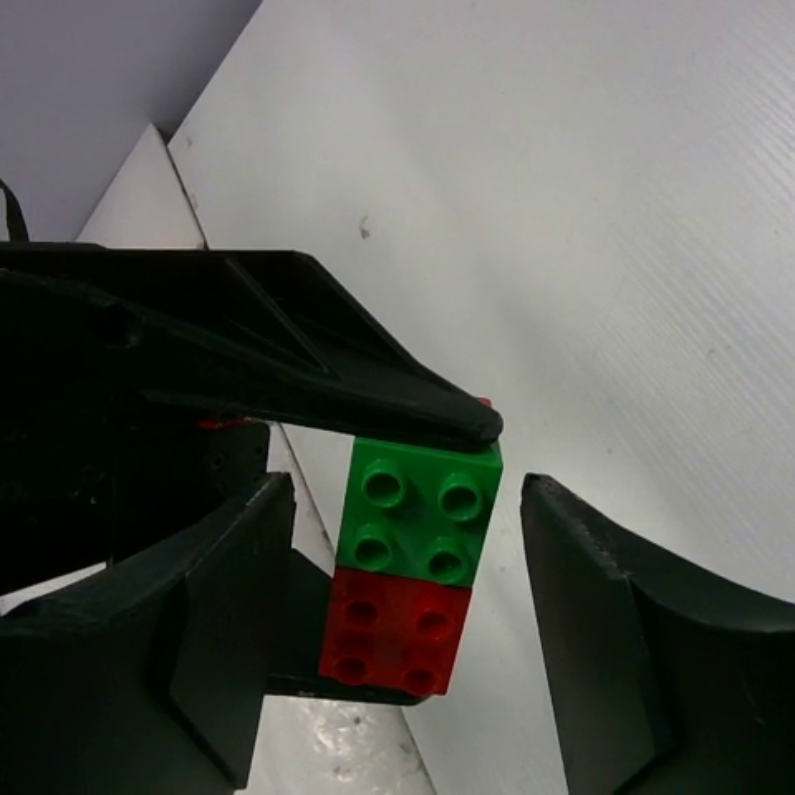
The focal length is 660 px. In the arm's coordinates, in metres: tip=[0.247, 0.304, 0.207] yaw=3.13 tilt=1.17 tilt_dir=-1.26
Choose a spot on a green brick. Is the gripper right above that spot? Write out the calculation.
Green brick: at (419, 504)
Going straight down, the gripper lands at: (405, 486)
Error right in the picture: about 0.010 m
Error up in the picture: about -0.004 m
Picture right, in the arm's axes = (cos(yaw), sin(yaw)) = (cos(3.13), sin(3.13)) = (-1.000, 0.012)
Picture up, in the arm's axes = (-sin(yaw), cos(yaw)) = (-0.012, -1.000)
Move = error right * picture right + error up * picture up = 0.010 * (-1.000, 0.012) + (-0.004) * (-0.012, -1.000) = (-0.010, 0.004) m
Target = tip + move = (0.247, 0.304) + (-0.010, 0.004) = (0.237, 0.308) m
Length of the move = sqrt((-0.010)^2 + 0.004^2) = 0.011 m
Lined up (within 0.02 m)? 0.011 < 0.02, so yes
